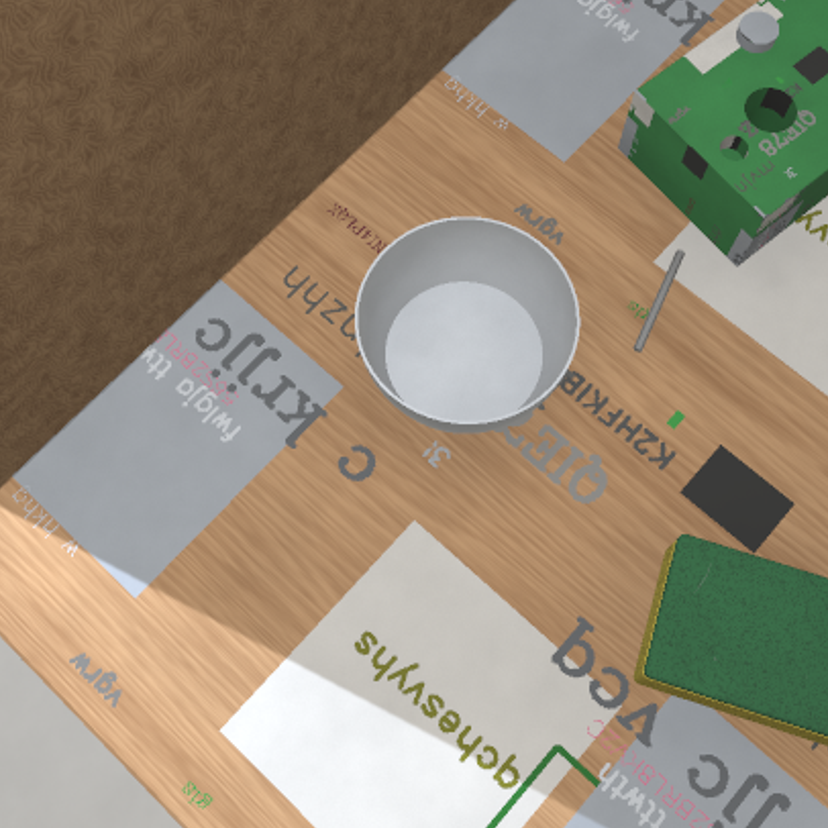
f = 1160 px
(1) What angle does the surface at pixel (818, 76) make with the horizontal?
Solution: 0°
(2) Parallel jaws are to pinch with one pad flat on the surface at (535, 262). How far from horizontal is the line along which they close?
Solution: 9°
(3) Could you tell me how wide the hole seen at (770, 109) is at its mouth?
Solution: 0.03 m
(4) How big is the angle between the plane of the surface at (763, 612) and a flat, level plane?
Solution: 0°
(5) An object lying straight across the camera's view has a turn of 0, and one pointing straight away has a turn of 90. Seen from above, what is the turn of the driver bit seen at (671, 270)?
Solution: 64°
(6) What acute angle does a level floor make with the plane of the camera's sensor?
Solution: 18°
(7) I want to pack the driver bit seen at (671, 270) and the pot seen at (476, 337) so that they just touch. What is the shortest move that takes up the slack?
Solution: 0.04 m
